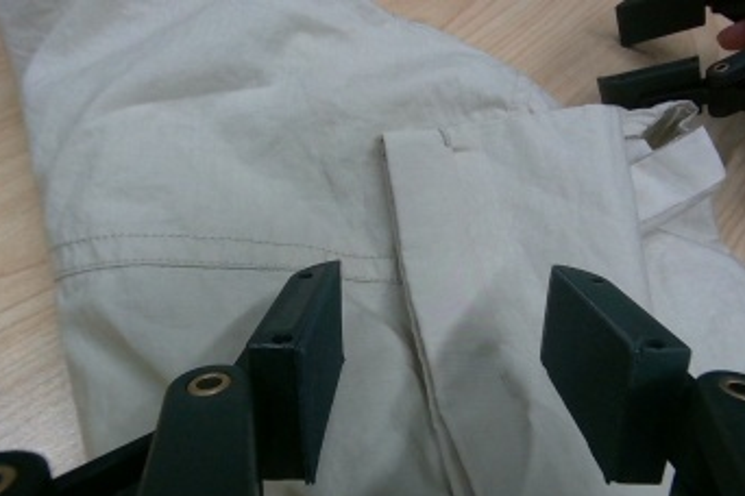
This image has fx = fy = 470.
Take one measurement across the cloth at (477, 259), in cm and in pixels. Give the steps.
Physical size ≈ 19.5 cm
Edges: (55, 259), (733, 259)
Size in the image = 733 − 55 = 678 px
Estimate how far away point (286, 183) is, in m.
0.115
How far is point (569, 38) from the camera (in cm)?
25.8
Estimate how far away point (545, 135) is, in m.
0.139
